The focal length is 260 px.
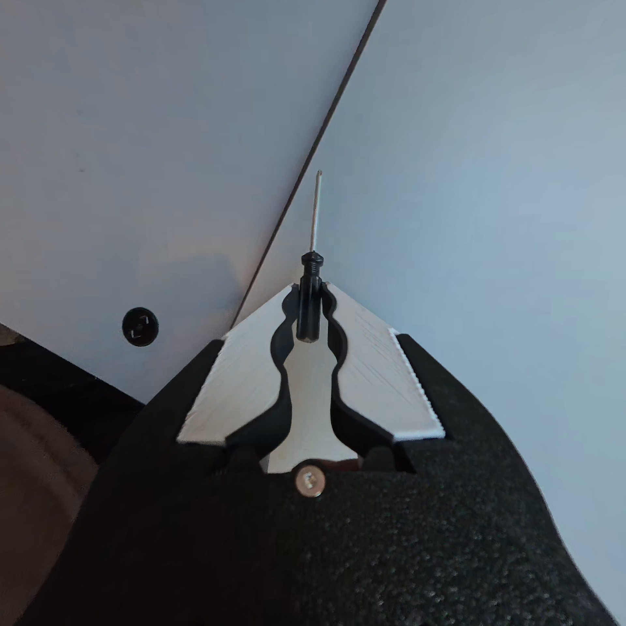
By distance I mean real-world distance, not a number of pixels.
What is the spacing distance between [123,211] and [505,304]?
1.020ft

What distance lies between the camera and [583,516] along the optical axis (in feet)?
0.572

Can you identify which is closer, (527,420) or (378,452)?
(378,452)

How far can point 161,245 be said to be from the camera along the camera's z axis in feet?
0.751

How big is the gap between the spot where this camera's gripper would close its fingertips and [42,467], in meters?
0.279

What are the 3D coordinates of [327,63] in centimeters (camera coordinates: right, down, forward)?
(1.1, -19.3, 20.3)

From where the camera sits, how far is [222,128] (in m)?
0.216

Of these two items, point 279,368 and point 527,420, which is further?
point 527,420

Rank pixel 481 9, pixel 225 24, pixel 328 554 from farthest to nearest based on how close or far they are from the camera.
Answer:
pixel 225 24
pixel 481 9
pixel 328 554

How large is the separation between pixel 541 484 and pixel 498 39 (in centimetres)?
28.8

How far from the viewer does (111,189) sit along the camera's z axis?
232 mm

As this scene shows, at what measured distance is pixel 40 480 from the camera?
216 millimetres

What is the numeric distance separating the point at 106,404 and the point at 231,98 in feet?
1.008

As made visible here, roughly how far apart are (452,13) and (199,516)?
27.6 centimetres

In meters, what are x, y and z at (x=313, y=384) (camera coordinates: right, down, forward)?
(0.000, 0.053, 0.193)

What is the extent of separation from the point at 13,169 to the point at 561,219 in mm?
446

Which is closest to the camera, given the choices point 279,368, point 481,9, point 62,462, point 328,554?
point 328,554

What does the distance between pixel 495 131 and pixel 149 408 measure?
9.22 inches

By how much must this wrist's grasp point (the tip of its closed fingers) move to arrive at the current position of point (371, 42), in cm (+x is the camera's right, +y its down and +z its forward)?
(3.9, -16.4, 2.0)

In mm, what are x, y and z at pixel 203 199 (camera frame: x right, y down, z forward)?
(-93, -96, 222)

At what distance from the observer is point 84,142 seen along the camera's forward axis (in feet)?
0.763

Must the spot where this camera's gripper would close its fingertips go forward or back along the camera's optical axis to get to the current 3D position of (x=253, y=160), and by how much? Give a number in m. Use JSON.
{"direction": "forward", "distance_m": 0.062}

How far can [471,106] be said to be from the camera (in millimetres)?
168

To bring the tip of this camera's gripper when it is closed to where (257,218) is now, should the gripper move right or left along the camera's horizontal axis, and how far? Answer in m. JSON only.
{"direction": "left", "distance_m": 0.046}

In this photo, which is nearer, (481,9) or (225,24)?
(481,9)

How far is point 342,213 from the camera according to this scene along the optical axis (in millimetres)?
183

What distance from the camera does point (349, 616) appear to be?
0.121 ft
